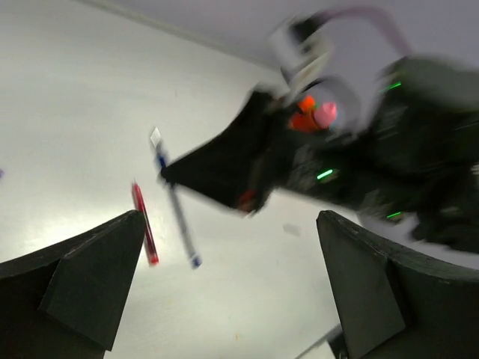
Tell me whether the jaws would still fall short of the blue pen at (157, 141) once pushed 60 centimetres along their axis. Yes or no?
no
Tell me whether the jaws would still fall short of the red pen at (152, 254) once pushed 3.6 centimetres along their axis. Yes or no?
yes
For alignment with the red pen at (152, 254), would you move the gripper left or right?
left
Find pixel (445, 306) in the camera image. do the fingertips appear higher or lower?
higher
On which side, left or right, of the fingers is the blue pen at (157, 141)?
left
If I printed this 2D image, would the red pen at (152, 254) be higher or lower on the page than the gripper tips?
lower
